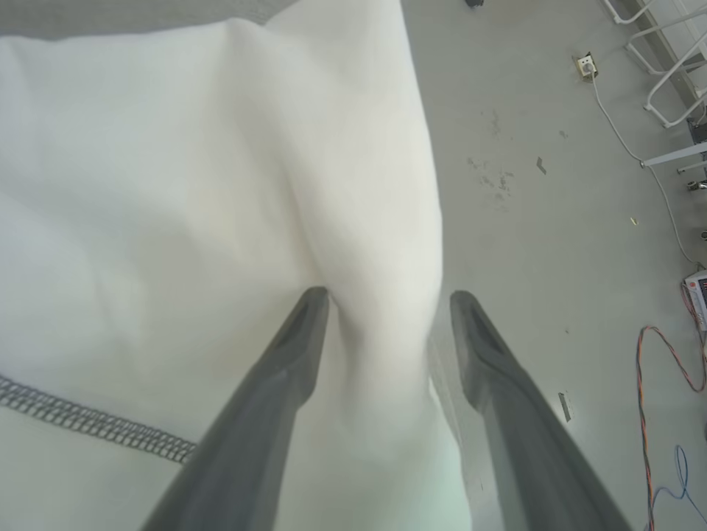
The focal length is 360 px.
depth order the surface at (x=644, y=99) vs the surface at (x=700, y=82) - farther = surface at (x=700, y=82)
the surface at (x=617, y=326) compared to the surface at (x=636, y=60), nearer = surface at (x=617, y=326)
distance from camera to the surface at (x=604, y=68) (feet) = 5.0
